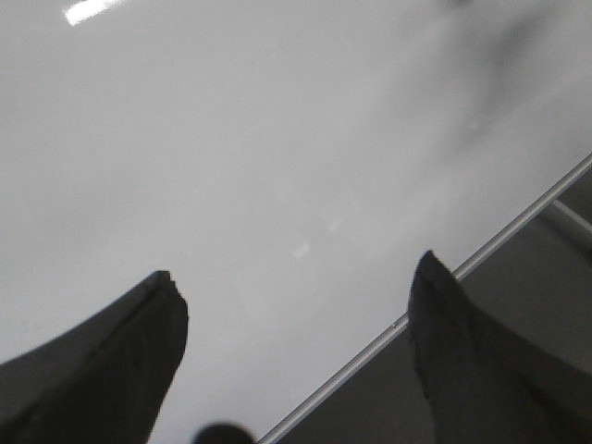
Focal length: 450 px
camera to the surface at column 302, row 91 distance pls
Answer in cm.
36.6

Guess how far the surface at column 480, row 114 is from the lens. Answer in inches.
17.9

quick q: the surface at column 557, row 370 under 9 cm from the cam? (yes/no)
Yes.

